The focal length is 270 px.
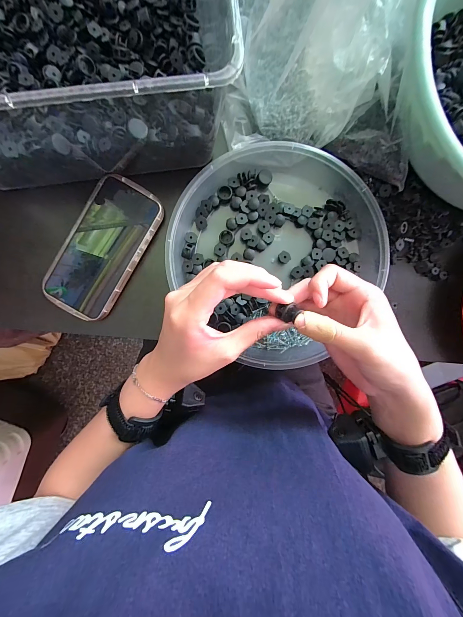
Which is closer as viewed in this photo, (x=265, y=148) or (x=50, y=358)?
(x=265, y=148)

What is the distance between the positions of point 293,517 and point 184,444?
100mm

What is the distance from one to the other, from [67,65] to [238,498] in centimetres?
42.3

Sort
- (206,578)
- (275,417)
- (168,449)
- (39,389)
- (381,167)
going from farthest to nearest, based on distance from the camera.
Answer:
(39,389), (381,167), (275,417), (168,449), (206,578)

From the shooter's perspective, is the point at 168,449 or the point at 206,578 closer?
the point at 206,578

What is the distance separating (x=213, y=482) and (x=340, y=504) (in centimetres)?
8.4

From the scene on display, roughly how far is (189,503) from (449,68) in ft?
1.523

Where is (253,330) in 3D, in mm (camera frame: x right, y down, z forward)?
(18, 18, 213)

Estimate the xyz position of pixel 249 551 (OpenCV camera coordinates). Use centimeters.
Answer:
(1.0, 13.7, 15.0)

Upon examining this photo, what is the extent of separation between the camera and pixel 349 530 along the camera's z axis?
0.159 m

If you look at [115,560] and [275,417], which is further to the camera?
[275,417]

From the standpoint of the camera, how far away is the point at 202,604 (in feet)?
0.435

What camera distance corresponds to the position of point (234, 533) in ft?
0.510

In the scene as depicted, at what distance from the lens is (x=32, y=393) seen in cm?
100.4

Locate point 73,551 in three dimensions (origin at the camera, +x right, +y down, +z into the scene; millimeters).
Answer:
(-89, 137, 150)

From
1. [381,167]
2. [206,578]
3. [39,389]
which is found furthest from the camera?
[39,389]

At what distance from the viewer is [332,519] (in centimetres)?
16.4

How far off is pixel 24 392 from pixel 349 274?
1202mm

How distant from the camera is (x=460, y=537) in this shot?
256 mm

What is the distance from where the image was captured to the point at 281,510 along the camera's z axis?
0.167 m

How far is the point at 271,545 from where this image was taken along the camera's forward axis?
153 millimetres

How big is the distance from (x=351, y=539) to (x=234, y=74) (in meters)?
0.293

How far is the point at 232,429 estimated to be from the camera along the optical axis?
25.9cm
